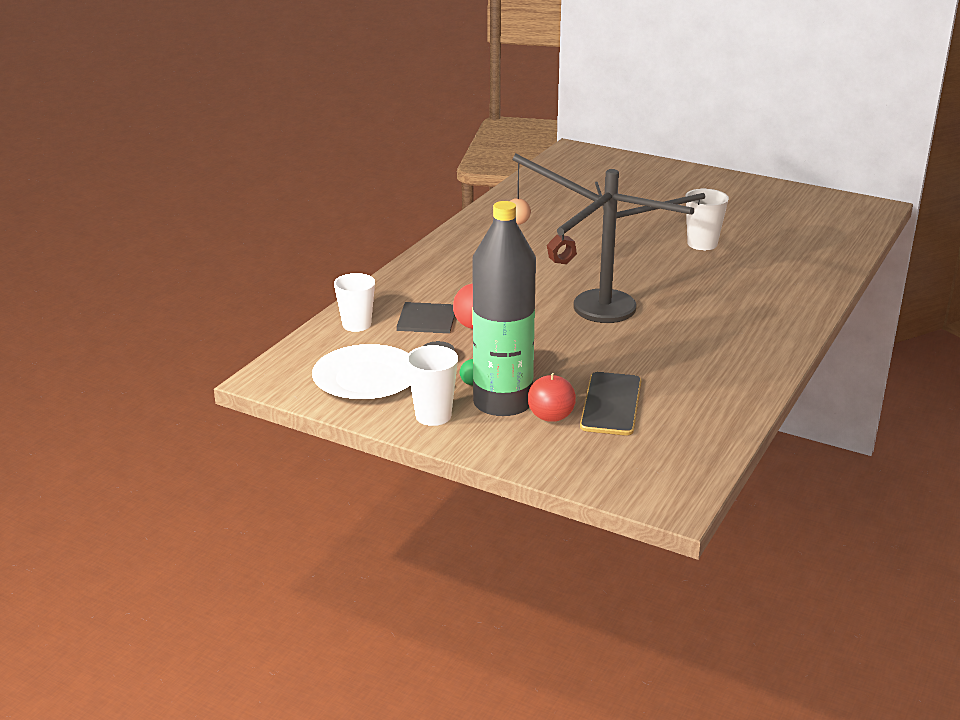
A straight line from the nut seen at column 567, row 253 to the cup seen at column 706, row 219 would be 0.3 m long.
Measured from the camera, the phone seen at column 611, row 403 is 1.8 m away.
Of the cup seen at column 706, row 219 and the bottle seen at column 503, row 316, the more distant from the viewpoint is the cup.
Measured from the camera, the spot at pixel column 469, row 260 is 2.3 m away.
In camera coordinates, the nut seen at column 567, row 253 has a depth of 1.9 m.
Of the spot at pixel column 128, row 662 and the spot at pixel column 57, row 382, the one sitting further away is the spot at pixel column 57, row 382.
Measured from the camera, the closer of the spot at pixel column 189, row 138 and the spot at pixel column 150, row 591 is the spot at pixel column 150, row 591.
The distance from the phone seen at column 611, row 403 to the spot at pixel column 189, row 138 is 3.1 m.
